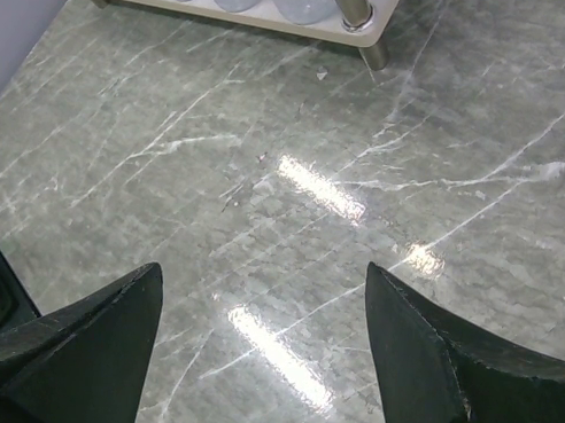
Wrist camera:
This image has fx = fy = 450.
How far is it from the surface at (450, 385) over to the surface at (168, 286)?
about 43.1 cm
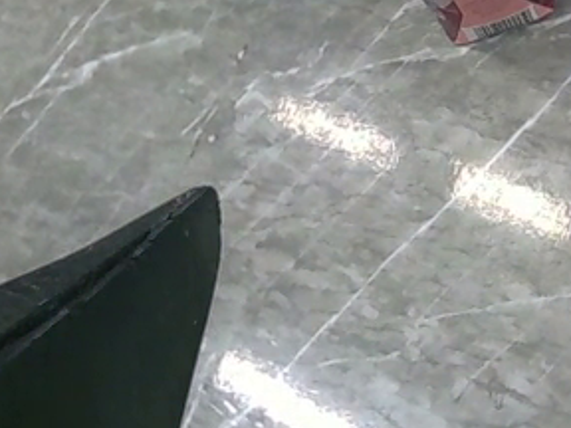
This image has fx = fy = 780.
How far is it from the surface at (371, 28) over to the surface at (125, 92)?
about 17.7 cm
